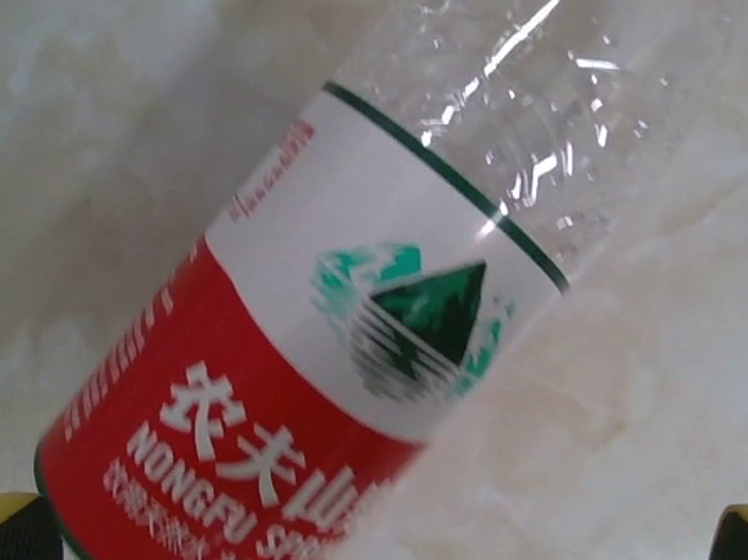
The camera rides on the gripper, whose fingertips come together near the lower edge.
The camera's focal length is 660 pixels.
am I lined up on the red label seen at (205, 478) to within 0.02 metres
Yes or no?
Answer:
No
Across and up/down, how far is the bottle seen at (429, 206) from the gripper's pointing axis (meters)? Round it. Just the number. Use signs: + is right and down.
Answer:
[0.01, -0.04]
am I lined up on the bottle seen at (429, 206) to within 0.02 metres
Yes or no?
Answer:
No
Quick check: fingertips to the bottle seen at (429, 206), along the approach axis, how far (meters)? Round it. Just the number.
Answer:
0.03
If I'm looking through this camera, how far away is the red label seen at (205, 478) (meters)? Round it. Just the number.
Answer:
0.11
